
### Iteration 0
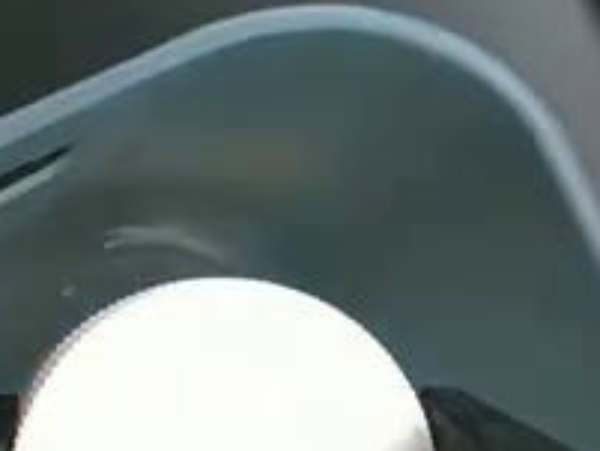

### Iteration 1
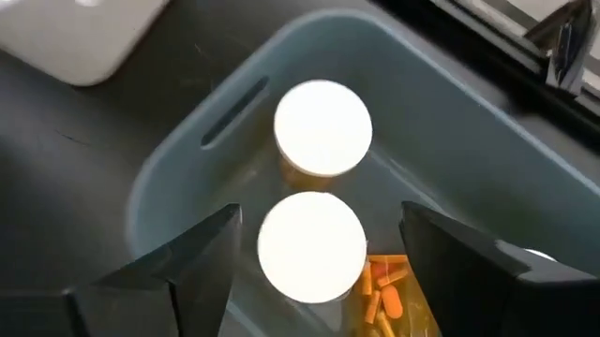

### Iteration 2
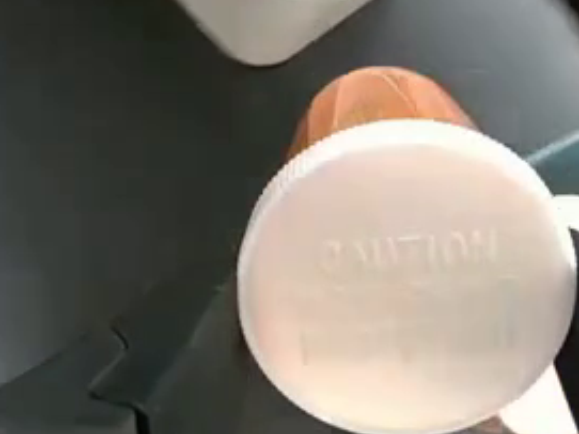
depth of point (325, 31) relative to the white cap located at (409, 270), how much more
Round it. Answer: 25 cm
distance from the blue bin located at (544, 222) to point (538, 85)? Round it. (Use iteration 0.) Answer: 10 cm
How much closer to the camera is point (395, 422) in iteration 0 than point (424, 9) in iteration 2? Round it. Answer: 27 cm
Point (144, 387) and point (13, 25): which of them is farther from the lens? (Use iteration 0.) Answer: point (13, 25)
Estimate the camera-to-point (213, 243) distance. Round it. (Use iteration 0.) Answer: 18 cm
